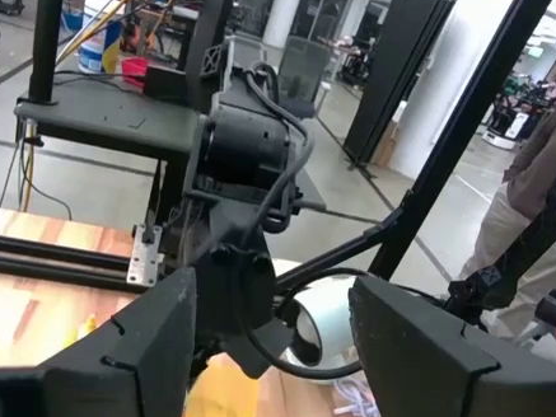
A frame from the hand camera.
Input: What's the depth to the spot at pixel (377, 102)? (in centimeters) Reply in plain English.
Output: From the viewpoint of this photo, the spot at pixel (377, 102) is 402.6 cm away.
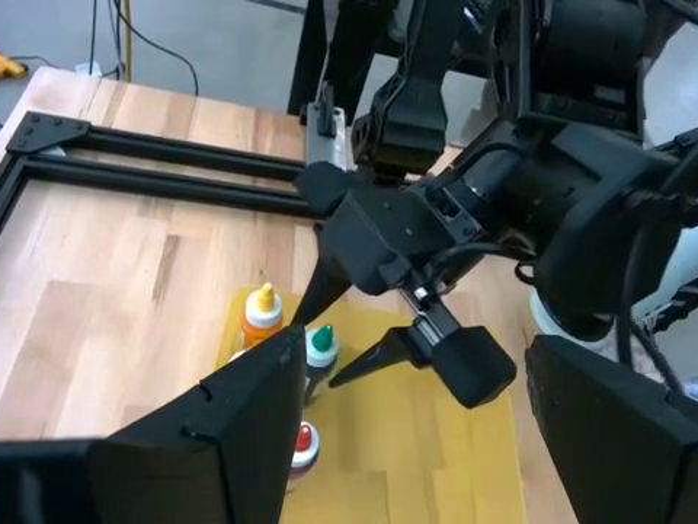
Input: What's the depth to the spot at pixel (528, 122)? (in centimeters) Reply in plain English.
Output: From the viewpoint of this photo, the spot at pixel (528, 122) is 22.1 cm away.
